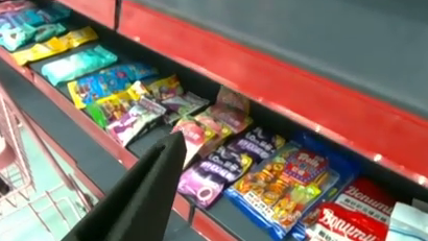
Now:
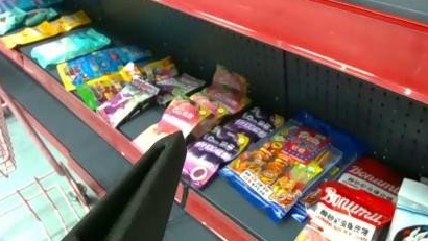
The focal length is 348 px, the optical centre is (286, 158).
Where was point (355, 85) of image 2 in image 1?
hidden
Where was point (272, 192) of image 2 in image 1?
[274, 213]
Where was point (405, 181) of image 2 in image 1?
[397, 204]
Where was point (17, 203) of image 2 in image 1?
[28, 216]
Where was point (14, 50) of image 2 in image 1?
[24, 66]
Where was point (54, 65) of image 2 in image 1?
[64, 82]
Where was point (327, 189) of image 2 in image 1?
[325, 210]
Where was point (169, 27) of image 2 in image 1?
hidden
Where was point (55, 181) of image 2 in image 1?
[65, 193]
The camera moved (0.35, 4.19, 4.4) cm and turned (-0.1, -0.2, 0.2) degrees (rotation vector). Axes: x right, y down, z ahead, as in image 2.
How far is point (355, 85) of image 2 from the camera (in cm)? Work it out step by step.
In image 1: hidden, so can't triangulate
Depth: about 64.1 cm
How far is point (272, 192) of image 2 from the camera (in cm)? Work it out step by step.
In image 1: (274, 213)
Lens distortion: small
With the camera's turn undone = (274, 213) rotated by (0.1, 0.2, -0.2) degrees = (275, 212)
Parallax in y = 212 - 192 = 20 px
Pixels from centre = 212 - 158 = 54 px
Depth = (focal length * move down - pixels from centre * move ahead) / parallax = (348 * 4.19 - 54 * 4.4) / 20 = (1458.12 - 237.6) / 20 = 1220.52 / 20 = 61.0 cm
